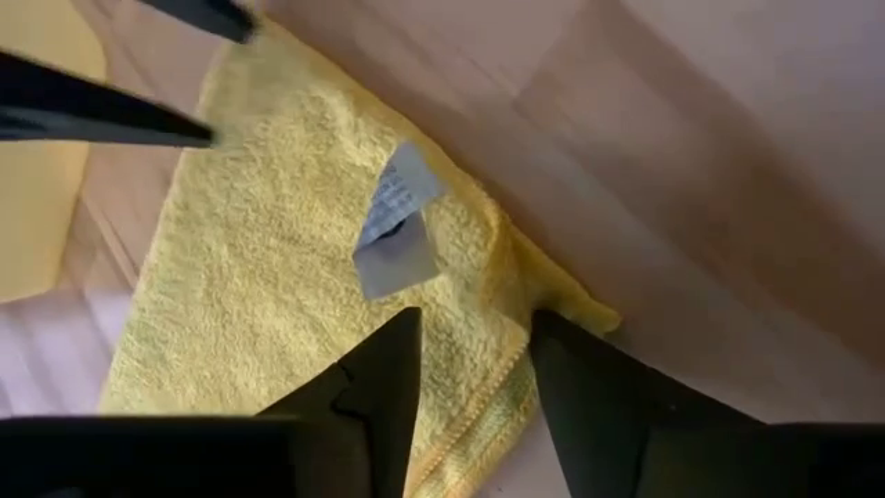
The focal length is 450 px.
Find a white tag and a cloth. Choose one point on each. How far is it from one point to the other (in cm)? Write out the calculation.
White tag: at (394, 263), depth ≈ 12.1 cm
Cloth: at (253, 311), depth ≈ 15.0 cm
Offset across the image ≈ 5.4 cm
Depth offset = 15.0 − 12.1 = 2.9 cm
Straight-line distance = √(offset across the image² + depth offset²) = √(5.4² + 2.9²) = 6.1 cm
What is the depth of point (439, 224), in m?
0.114
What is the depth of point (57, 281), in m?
0.239
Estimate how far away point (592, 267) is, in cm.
9.4
